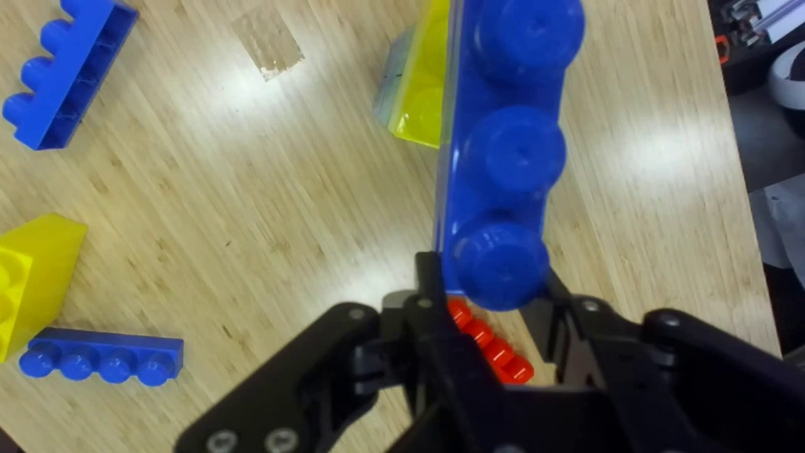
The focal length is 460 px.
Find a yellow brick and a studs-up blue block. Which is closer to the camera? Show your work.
Yellow brick: pixel (40, 246), depth ≈ 34.4 cm
Studs-up blue block: pixel (82, 353), depth ≈ 40.3 cm
Depths: 34.4 < 40.3
Closer to the camera: yellow brick
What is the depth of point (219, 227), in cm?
41.2
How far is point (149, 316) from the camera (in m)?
0.431
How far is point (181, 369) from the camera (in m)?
0.452
